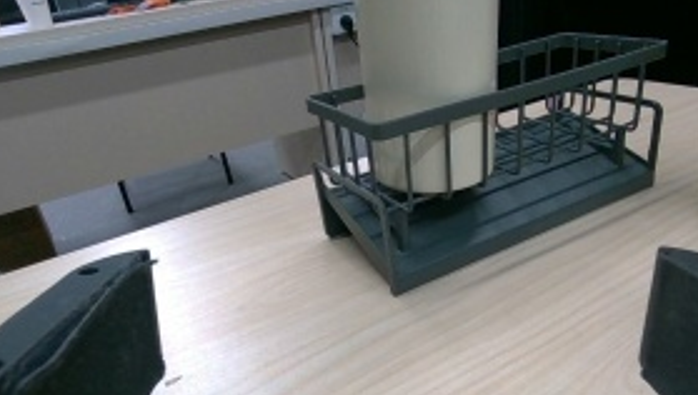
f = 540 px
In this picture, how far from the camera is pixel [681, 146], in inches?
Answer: Roughly 18.5 inches
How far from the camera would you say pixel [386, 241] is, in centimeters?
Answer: Roughly 31.0 centimeters
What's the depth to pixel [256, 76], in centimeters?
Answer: Roughly 162.4 centimeters
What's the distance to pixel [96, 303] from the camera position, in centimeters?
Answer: Roughly 7.6 centimeters
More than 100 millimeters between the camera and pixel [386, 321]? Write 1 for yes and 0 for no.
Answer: 1
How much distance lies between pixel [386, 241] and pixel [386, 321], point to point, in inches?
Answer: Roughly 1.8 inches
